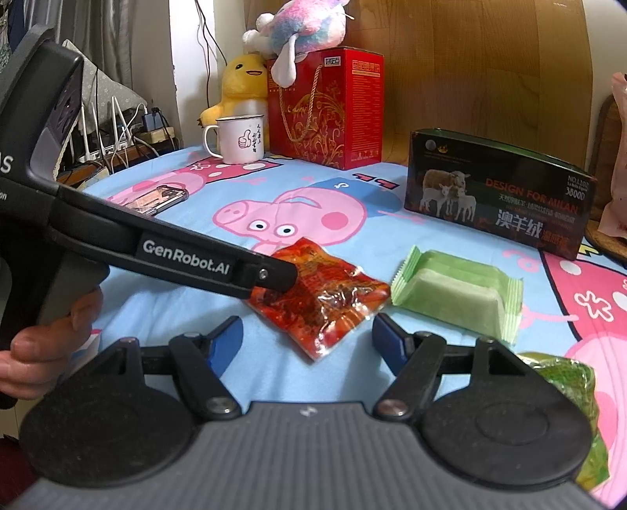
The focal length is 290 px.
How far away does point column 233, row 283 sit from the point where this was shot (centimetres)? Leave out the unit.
11.5
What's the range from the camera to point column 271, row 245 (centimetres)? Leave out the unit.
24.1
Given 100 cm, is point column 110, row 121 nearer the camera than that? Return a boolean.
true
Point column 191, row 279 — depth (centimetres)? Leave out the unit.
10.1
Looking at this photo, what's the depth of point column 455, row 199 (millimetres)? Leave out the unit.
254
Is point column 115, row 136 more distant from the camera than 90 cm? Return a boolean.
false
